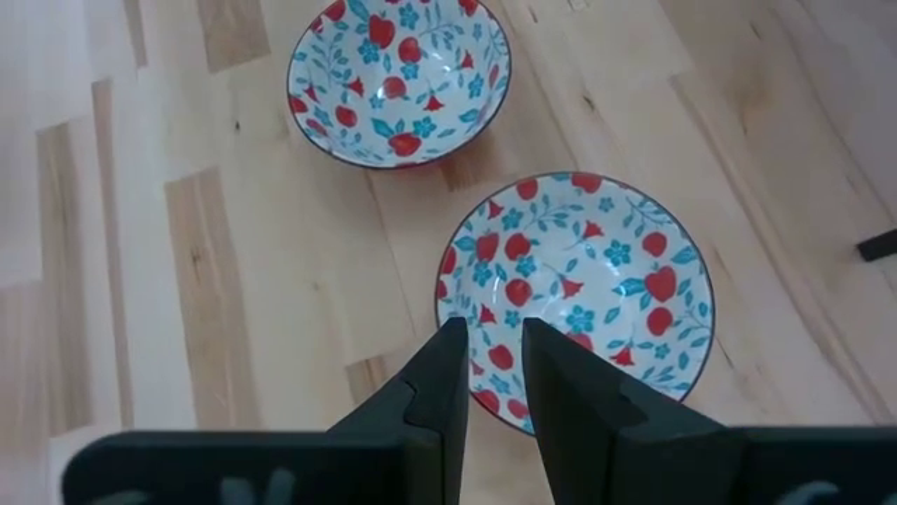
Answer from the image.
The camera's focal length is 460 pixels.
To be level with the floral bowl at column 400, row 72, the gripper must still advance 21.5 cm.
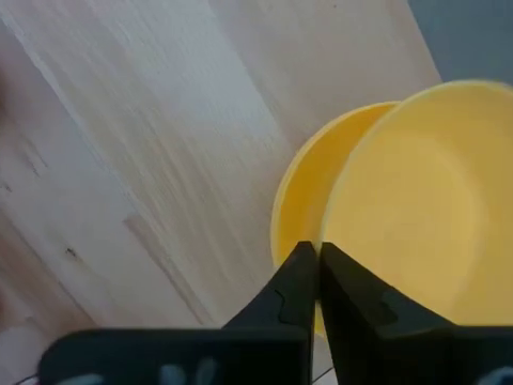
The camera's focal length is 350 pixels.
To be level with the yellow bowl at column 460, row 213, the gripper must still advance 4.2 cm.
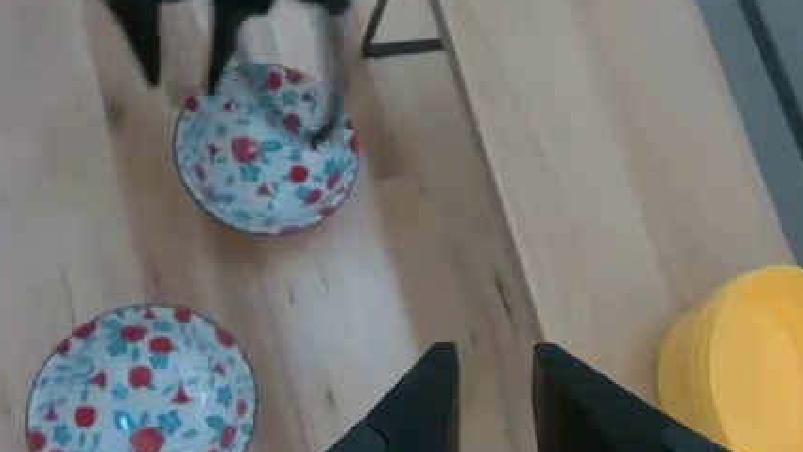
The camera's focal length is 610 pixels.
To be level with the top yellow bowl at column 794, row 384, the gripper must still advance 20.4 cm.
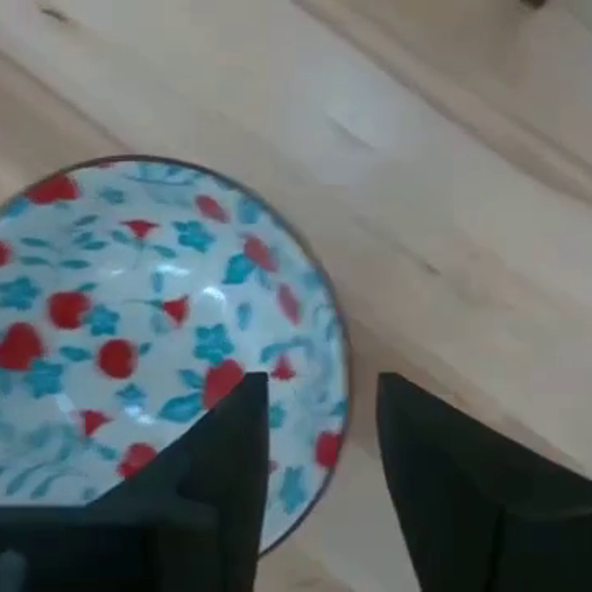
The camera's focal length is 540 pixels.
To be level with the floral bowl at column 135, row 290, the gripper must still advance 8.2 cm.
